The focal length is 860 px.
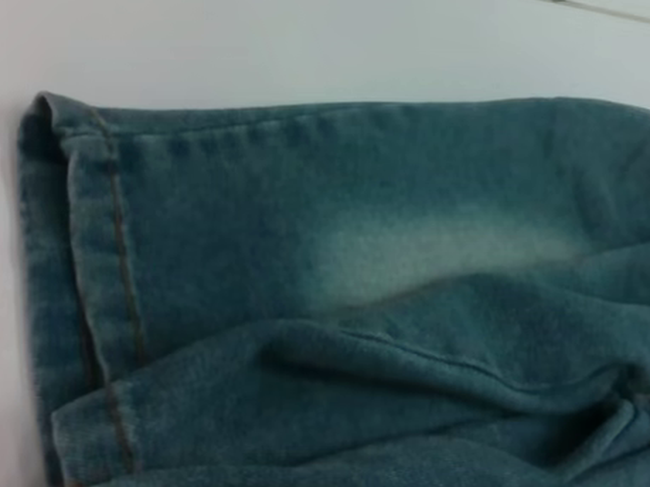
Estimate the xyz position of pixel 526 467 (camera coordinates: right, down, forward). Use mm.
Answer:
(64, 72, 277)

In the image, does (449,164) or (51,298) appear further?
(449,164)

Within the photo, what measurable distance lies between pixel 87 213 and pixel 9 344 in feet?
0.162

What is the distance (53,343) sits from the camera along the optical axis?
0.245m

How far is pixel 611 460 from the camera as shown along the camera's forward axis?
0.309 meters

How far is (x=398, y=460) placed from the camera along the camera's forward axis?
255 mm

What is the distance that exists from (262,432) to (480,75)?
0.253 m

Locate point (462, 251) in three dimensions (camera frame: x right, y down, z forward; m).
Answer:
(0.057, 0.003, 0.357)

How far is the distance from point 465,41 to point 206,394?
27.9cm

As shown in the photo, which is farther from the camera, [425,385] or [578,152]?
[578,152]

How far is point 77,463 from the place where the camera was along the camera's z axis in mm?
213

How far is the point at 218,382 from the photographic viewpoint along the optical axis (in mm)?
242

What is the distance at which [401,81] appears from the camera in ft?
1.318

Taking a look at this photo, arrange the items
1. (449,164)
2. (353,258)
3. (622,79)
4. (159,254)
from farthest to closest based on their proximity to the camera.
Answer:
(622,79) > (449,164) > (353,258) > (159,254)

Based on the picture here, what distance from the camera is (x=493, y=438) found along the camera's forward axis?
29.6 centimetres

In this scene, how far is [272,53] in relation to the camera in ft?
1.197

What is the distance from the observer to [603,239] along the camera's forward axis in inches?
15.94

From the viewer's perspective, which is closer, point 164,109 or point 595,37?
point 164,109

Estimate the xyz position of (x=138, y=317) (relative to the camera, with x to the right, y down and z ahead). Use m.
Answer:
(-0.056, 0.023, 0.261)

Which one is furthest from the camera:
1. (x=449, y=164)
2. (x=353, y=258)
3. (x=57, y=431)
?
(x=449, y=164)

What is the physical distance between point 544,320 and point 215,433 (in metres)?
0.146

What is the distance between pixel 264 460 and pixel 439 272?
126 millimetres

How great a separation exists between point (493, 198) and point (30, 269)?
0.208m
